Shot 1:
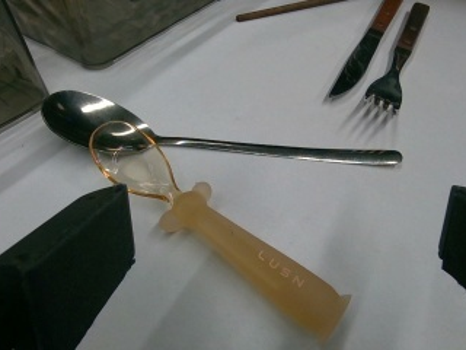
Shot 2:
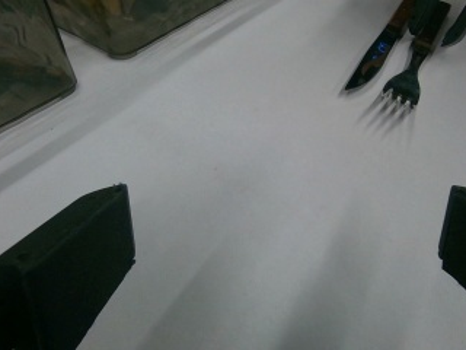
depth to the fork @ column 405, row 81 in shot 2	21.1 cm.
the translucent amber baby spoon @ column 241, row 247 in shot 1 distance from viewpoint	12.4 cm.
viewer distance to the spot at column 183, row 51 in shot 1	22.4 cm.
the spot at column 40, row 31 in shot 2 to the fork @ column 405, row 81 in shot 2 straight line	21.9 cm.
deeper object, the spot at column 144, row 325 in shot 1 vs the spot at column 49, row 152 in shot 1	The spot at column 49, row 152 in shot 1.
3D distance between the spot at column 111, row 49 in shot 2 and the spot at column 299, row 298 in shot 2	18.2 cm.
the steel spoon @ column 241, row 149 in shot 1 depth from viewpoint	17.1 cm.
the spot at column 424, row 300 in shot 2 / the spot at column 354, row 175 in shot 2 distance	6.7 cm.
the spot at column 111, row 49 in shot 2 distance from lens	20.5 cm.
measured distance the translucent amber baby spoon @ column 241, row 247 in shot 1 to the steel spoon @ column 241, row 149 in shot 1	6.4 cm.
